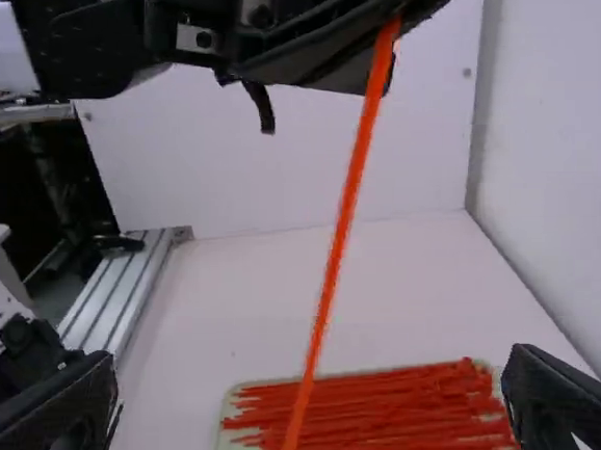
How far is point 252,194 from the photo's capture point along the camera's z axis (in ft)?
2.89

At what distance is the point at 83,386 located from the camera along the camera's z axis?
8.3 centimetres

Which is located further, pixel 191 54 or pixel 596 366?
pixel 596 366

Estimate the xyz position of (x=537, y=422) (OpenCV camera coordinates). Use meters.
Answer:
(0.048, 0.041, 0.082)

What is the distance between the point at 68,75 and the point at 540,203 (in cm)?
68.8

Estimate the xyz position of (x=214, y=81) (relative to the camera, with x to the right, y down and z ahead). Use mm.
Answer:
(-160, -268, 761)

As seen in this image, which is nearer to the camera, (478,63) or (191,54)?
(191,54)

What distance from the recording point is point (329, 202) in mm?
899

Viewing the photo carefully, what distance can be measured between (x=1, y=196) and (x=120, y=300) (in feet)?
5.01

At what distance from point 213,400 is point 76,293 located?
1603 mm

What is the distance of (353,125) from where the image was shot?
81.6 centimetres

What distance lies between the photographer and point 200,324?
693mm

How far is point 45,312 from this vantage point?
5.856 ft

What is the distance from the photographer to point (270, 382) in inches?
22.51

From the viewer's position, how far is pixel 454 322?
639 millimetres

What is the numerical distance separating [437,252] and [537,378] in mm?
757

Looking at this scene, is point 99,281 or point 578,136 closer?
point 578,136

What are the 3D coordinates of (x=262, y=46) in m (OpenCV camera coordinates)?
(-0.012, -0.059, 0.134)

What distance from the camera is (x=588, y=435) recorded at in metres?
0.07

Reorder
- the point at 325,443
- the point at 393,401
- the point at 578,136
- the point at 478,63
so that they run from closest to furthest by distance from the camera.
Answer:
the point at 325,443, the point at 393,401, the point at 578,136, the point at 478,63

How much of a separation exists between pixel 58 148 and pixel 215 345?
1674mm

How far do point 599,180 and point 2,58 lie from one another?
63.8cm

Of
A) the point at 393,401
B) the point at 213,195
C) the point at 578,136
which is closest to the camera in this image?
the point at 393,401
